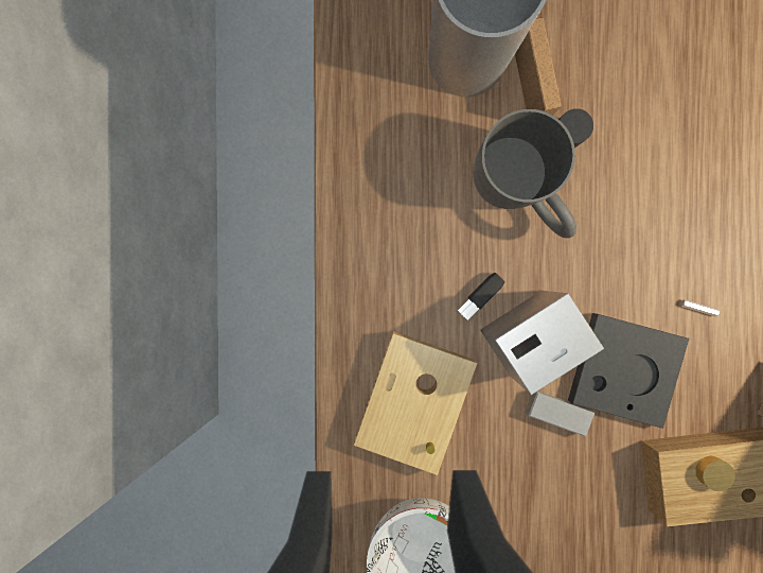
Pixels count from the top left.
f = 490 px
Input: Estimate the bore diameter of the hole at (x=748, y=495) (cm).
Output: 1.2cm.
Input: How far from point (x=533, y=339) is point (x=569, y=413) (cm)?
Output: 8.8cm.
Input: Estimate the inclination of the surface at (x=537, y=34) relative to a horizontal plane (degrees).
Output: 0°.
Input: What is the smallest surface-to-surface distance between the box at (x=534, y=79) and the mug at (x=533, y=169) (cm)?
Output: 1.0cm.
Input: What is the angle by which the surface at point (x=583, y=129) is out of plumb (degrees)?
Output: 90°.
